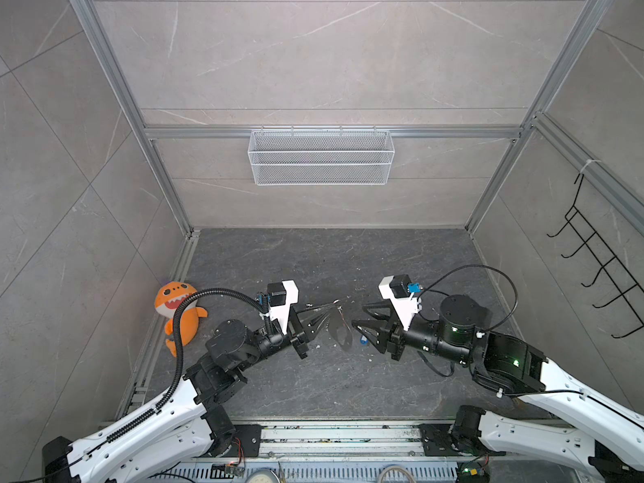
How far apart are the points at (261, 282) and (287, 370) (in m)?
0.330
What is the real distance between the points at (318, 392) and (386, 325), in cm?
43.0
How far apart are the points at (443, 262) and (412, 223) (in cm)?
21.9
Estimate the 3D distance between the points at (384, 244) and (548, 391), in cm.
79.7
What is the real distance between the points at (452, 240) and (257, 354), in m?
0.963
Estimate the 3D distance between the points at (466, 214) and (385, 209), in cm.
34.4
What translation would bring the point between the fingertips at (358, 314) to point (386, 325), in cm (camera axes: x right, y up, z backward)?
3.8, -0.3, 8.0
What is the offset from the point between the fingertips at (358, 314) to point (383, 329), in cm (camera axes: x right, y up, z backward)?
3.3, -1.0, 8.2
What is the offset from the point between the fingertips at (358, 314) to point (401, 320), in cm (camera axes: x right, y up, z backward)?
6.1, 0.6, 8.5
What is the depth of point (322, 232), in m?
1.218
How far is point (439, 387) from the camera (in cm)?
84.0
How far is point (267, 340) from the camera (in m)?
0.529
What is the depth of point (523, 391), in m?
0.434
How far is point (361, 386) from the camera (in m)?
0.841
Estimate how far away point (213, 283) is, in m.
1.061
